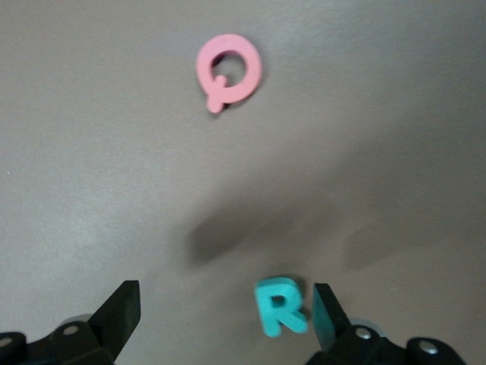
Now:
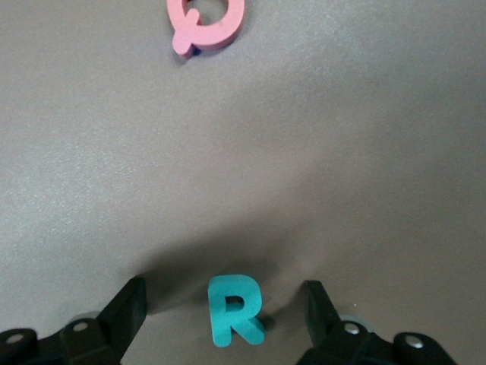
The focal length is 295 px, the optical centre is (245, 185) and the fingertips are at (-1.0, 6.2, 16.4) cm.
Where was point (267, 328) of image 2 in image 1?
[309, 318]
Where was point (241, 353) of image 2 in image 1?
[290, 340]
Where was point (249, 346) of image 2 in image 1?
[295, 334]
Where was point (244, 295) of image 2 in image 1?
[285, 294]
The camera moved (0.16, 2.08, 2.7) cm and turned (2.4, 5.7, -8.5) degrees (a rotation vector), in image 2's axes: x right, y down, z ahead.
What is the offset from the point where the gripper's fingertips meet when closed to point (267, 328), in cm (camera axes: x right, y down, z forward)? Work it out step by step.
Same point in image 1: (309, 318)
Lens distortion: small, but the parallax is too slight for a reliable depth
Estimated depth ≈ 14.7 cm
Right of the camera = (x - centre x) × depth / focal length = (267 - 245) × 14.7 / 295 = 1.1 cm
Down from the camera = (y - centre y) × depth / focal length = (328 - 185) × 14.7 / 295 = 7.1 cm
From the fingertips = (right, down, depth) - fingertips = (1.1, 7.1, 14.7) - (-1.0, 6.2, 16.4) = (2.1, 0.9, -1.7) cm
Between the fingers? maybe
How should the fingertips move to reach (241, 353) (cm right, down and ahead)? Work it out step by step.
Same point in image 1: (290, 340)
Lens distortion: small
Corrected for the turn = (290, 340) rotated by (-2.4, -5.7, 8.5) degrees = (236, 358)
Parallax in x = 236 - 241 = -5 px, too small to triangulate
Estimated depth ≈ 14.9 cm
Right of the camera = (x - centre x) × depth / focal length = (241 - 245) × 14.9 / 295 = -0.2 cm
Down from the camera = (y - centre y) × depth / focal length = (353 - 185) × 14.9 / 295 = 8.5 cm
From the fingertips = (right, down, depth) - fingertips = (-0.2, 8.5, 14.9) - (-1.0, 6.2, 16.4) = (0.8, 2.3, -1.5) cm
Between the fingers? no
